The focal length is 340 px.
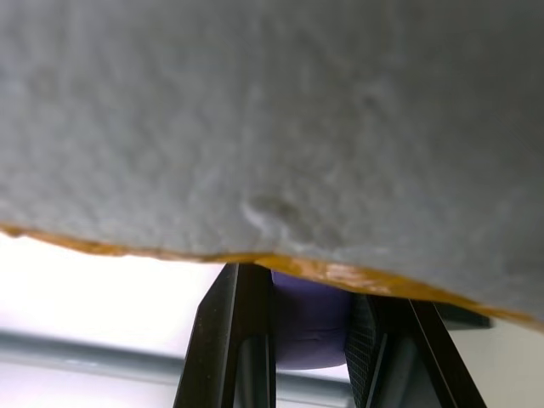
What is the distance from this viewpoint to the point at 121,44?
41mm

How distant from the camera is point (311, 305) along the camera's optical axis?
0.07 m

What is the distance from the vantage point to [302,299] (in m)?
0.07

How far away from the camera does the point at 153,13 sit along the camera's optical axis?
0.131ft

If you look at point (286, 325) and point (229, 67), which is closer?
point (229, 67)

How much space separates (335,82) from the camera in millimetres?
41

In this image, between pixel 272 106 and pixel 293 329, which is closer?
pixel 272 106

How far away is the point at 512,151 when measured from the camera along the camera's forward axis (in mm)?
43

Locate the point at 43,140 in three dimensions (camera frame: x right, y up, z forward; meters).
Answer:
(-0.031, 0.009, 0.046)

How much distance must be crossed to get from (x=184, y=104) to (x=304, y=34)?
0.056 ft

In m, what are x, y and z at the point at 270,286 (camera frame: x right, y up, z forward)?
(0.000, -0.017, 0.068)

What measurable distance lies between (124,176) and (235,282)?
29 mm

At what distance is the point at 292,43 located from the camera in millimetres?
40

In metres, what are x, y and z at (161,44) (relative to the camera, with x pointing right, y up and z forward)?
(-0.013, 0.019, 0.040)

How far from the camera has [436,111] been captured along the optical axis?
42 millimetres

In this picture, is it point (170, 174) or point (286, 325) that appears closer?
point (170, 174)

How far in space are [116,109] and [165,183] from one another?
12 millimetres

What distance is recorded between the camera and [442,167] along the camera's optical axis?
0.145ft

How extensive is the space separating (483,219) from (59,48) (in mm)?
61
